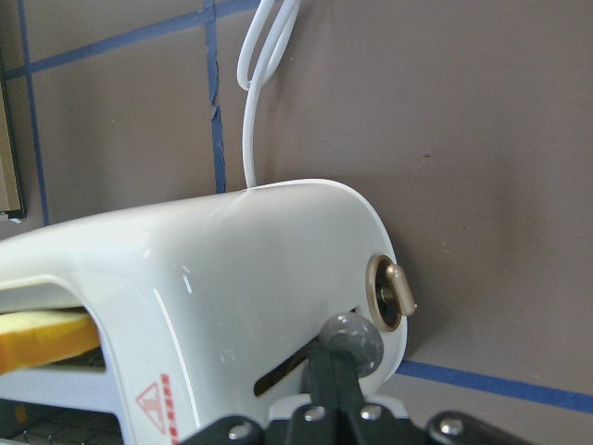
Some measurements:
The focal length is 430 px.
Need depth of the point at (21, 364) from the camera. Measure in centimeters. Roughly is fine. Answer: 14 cm
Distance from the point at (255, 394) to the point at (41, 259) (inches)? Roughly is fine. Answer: 4 in
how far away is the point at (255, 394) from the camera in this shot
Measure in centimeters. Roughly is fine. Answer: 14 cm
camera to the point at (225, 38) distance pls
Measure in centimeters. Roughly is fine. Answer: 30 cm
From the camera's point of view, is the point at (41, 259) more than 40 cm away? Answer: no
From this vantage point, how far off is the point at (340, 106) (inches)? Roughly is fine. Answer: 10 in
